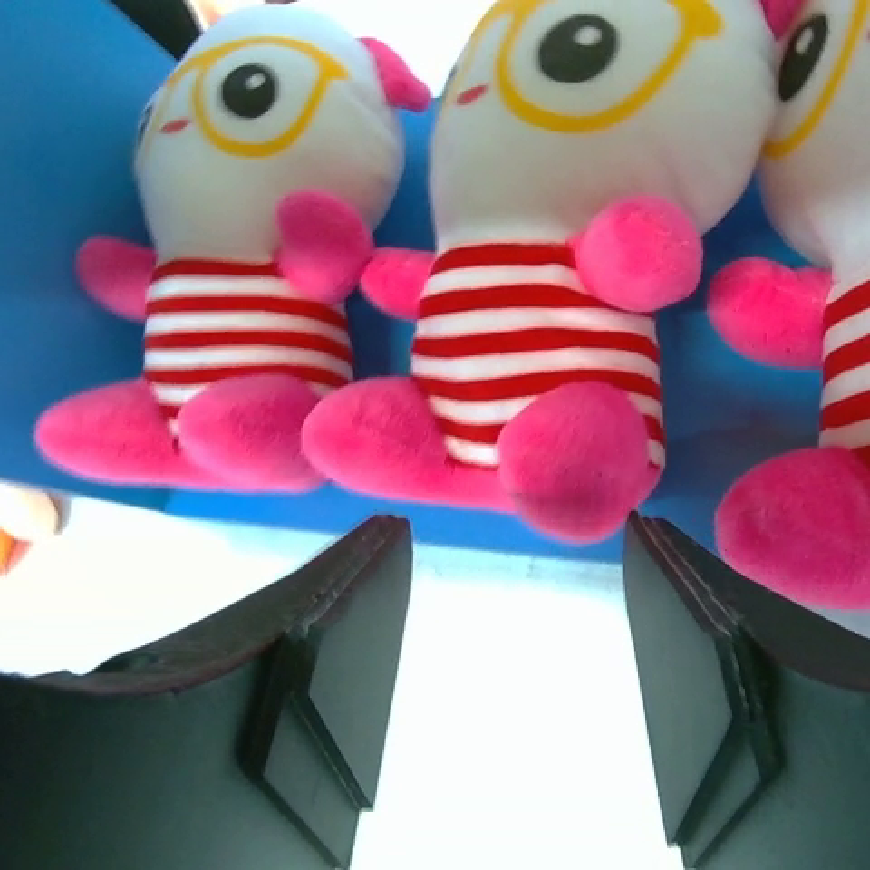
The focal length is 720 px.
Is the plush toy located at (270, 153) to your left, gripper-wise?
Yes
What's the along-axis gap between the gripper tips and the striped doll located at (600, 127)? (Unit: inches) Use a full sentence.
In the gripper's forward direction, the gap from the tips to the striped doll located at (600, 127) measures 3.6 inches.
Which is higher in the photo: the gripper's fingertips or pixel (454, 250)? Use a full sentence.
In the photo, pixel (454, 250) appears higher than the gripper's fingertips.
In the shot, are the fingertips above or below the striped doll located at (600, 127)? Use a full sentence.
In the shot, the fingertips are below the striped doll located at (600, 127).
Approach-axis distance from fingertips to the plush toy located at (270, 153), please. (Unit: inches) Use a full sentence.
Measured along the approach axis, the fingertips are short of the plush toy located at (270, 153) by 5.7 inches.
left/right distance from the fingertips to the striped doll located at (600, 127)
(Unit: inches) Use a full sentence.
The TCP must translate sideways to align with the striped doll located at (600, 127), by 0.9 inches to the right.
